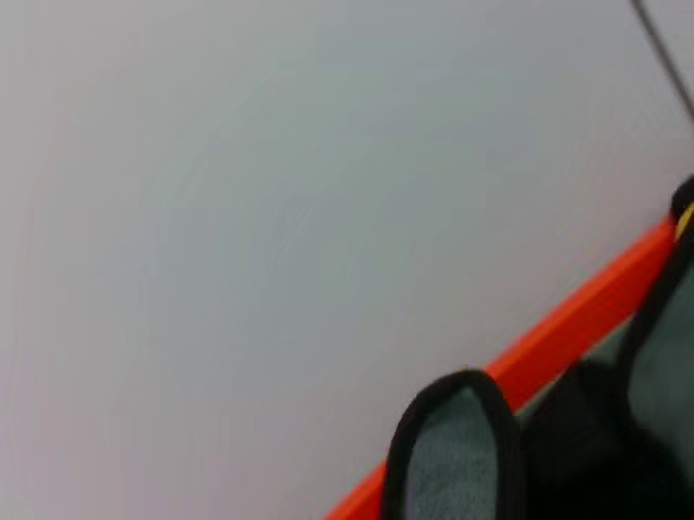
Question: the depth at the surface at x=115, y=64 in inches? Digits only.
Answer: 11.2

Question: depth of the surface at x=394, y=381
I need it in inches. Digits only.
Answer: 11.7

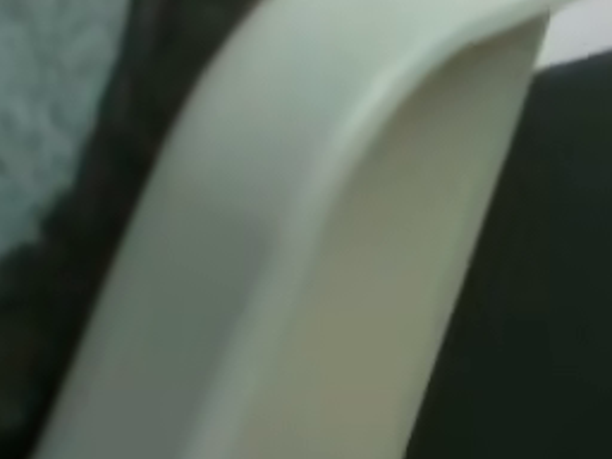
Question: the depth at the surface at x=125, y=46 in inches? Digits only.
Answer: 4.0

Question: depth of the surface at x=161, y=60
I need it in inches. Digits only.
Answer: 3.9

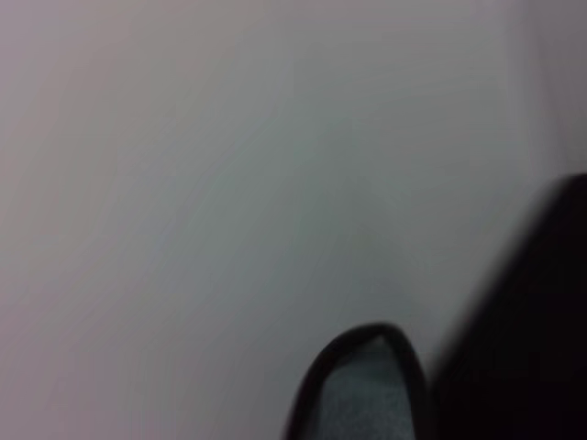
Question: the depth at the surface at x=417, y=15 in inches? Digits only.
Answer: 19.3

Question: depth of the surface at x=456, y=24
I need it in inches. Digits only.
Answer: 20.3

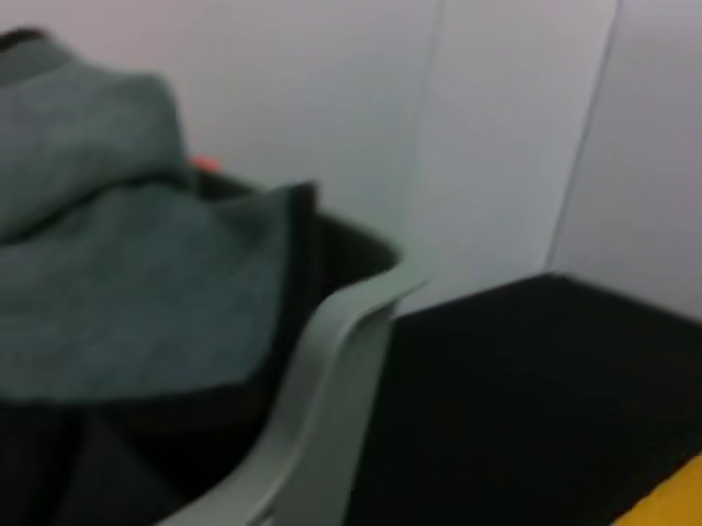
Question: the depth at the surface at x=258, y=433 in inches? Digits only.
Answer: 5.5

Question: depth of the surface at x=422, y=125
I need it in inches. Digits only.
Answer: 24.6

